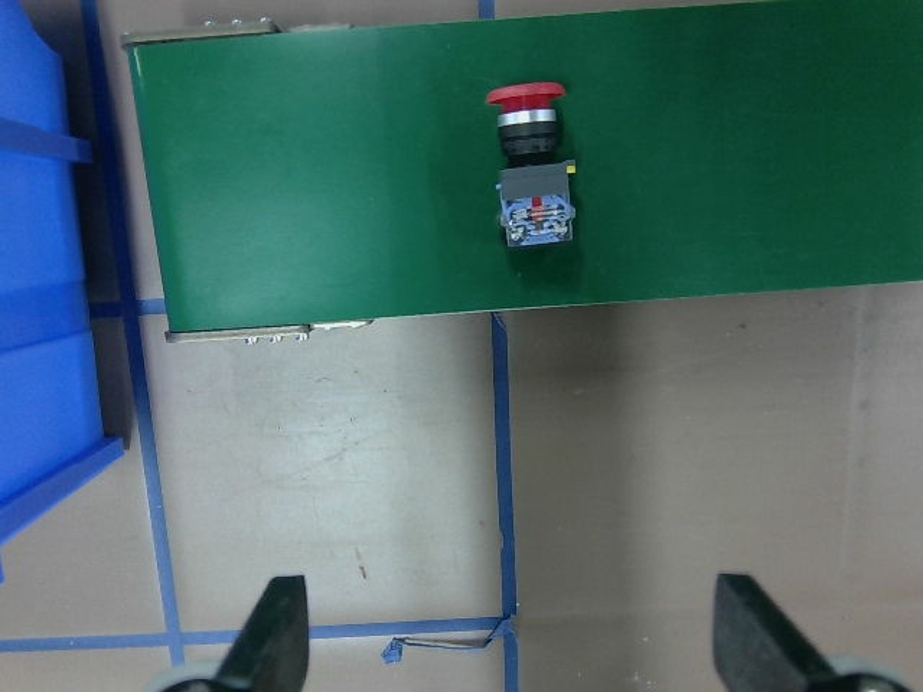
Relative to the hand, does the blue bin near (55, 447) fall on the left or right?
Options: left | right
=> left
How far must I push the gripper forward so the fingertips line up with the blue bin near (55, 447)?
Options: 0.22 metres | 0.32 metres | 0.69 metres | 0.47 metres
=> 0.22 metres
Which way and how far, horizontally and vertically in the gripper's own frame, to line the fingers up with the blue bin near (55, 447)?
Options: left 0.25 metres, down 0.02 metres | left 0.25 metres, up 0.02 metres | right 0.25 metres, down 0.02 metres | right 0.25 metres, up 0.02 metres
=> left 0.25 metres, down 0.02 metres
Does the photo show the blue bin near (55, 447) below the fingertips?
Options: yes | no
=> no
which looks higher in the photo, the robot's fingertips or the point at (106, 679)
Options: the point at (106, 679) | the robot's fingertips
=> the robot's fingertips
